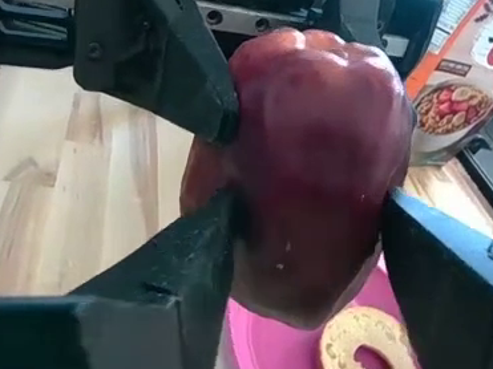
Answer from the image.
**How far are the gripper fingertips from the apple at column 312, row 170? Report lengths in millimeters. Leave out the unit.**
17

